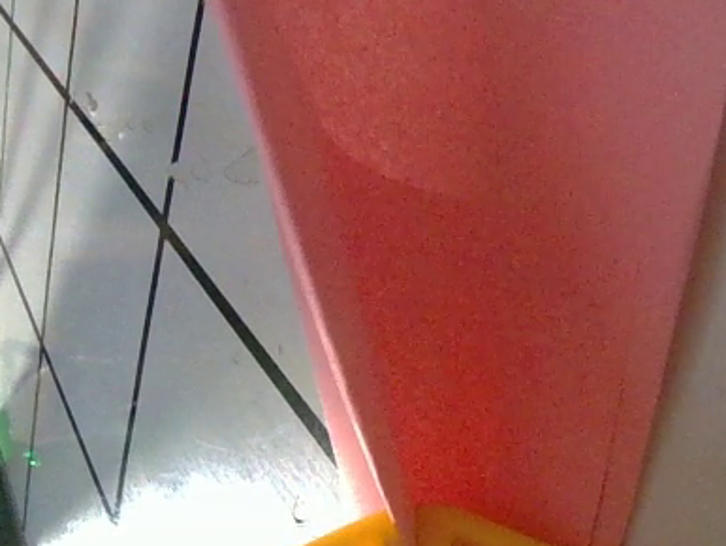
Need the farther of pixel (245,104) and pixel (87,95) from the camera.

Pixel (87,95).

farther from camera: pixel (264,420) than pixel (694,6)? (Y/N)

Y.

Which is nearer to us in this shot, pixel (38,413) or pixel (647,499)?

Pixel (647,499).

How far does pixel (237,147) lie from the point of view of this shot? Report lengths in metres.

0.152m.

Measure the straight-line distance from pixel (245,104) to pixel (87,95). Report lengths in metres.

0.112m.

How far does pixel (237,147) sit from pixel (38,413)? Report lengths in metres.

0.207m.

